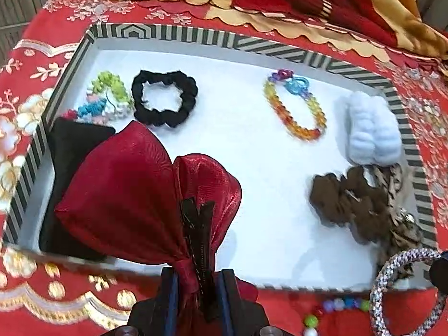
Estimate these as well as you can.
The physical width of the black scrunchie comes out to 2.1in.
As far as I can tell, the black scrunchie is 9.8in from the camera.
